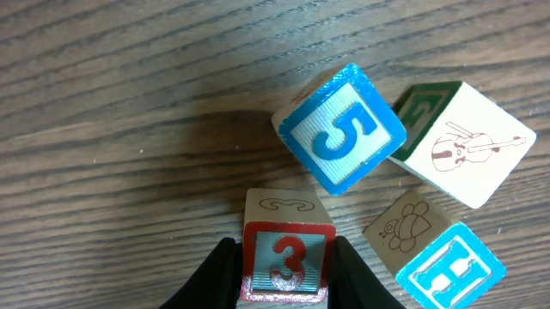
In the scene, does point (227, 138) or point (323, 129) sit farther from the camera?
point (227, 138)

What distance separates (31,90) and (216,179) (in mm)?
76

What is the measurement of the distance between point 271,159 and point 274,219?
3.2 cm

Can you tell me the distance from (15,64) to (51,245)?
73 millimetres

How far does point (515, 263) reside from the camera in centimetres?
13.3

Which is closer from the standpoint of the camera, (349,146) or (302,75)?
(349,146)

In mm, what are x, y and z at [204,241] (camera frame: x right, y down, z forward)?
(-31, 37, 120)

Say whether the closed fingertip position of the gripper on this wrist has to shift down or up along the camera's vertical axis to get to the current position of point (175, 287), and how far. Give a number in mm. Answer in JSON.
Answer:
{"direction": "down", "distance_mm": 26}

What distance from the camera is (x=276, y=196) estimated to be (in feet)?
0.357

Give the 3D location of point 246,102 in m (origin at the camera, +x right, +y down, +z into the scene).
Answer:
(-0.012, -0.020, 0.109)

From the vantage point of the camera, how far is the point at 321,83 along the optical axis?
0.271 feet

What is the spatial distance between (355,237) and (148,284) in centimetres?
9.5

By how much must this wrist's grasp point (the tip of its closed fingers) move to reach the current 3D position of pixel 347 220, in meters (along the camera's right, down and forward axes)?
(0.032, -0.005, 0.027)

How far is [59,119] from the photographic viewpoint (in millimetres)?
106

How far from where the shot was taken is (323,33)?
105 millimetres

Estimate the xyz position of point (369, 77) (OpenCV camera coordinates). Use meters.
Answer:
(0.037, -0.030, 0.109)

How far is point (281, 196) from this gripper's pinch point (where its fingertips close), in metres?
0.023

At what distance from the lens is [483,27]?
0.353 ft

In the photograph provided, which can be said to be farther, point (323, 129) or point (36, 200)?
point (36, 200)

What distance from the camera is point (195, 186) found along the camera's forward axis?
4.52 inches

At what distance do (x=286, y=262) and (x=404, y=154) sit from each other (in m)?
0.051

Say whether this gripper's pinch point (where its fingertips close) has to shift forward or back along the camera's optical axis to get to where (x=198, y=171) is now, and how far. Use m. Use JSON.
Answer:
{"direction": "forward", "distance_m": 0.018}

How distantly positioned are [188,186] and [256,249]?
44 millimetres

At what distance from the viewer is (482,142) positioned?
8.5cm

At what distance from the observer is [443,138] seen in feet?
0.278
